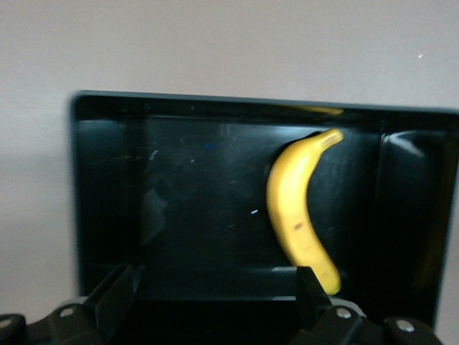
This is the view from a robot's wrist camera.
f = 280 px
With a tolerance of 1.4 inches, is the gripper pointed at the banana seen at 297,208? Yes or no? no
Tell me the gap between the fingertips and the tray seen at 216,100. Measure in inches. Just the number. 5.0
